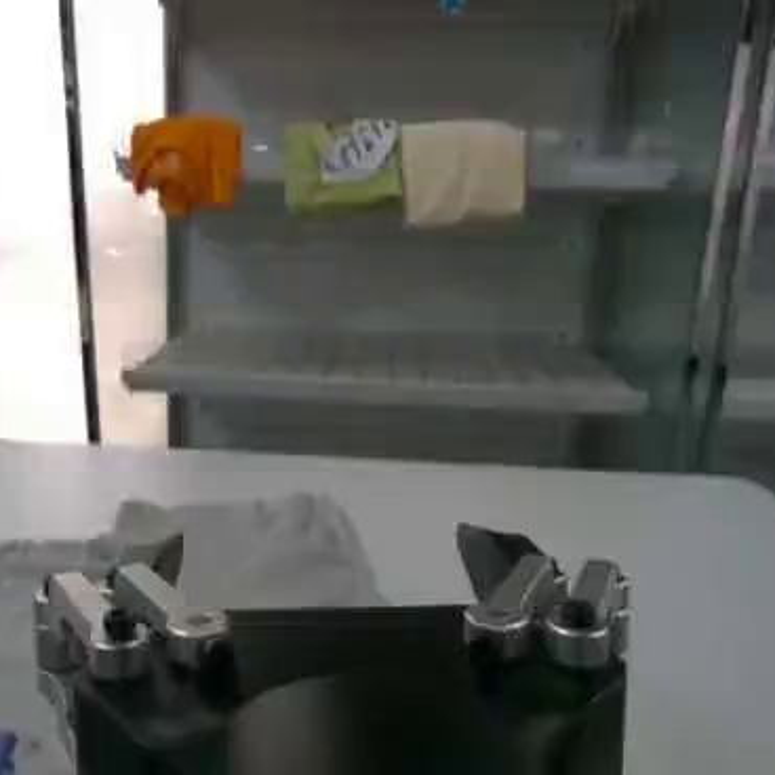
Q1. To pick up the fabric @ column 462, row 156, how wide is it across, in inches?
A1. 7.5 inches

